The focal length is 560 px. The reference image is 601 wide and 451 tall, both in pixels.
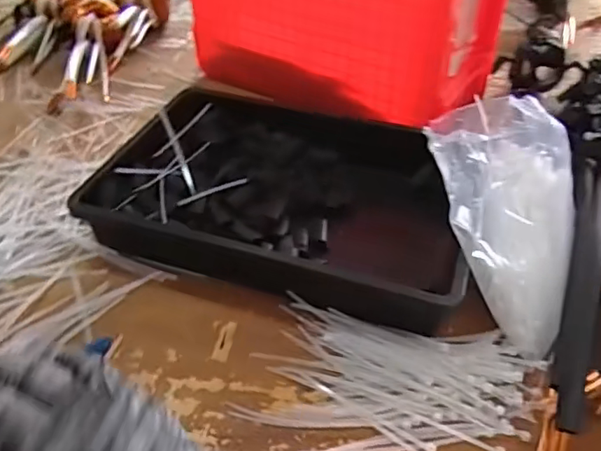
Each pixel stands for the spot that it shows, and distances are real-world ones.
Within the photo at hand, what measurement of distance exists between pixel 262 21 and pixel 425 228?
357 mm

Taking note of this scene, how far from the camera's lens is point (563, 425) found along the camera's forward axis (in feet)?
1.290

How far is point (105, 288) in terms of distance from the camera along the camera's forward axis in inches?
20.47

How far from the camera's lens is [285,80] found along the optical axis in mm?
772

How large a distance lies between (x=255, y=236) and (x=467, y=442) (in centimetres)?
26.0

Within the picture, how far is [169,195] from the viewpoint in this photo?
22.19 inches

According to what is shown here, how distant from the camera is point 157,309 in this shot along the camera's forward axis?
1.659 ft

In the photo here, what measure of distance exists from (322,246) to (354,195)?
0.078 meters

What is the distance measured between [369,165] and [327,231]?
0.355 feet

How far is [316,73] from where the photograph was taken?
721mm

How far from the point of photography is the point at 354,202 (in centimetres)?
59.0

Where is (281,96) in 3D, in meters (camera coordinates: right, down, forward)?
(-0.027, -0.184, 0.794)

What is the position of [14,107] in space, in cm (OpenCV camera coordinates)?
(-39.3, -16.2, 76.3)

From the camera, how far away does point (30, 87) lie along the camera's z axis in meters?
0.812

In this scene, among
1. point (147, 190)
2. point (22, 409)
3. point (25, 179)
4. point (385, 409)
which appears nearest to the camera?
point (22, 409)

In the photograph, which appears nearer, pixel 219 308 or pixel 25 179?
pixel 219 308

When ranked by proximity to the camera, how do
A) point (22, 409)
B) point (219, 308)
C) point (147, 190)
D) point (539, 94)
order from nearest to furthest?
1. point (22, 409)
2. point (219, 308)
3. point (147, 190)
4. point (539, 94)

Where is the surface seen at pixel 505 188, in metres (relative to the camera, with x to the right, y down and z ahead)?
(0.190, -0.035, 0.516)

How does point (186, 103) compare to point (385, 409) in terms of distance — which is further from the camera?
point (186, 103)

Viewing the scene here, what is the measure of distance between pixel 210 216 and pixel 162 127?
138 millimetres

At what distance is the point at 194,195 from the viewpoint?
0.574 meters

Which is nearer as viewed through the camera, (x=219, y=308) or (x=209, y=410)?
(x=209, y=410)

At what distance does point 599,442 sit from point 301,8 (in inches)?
21.22
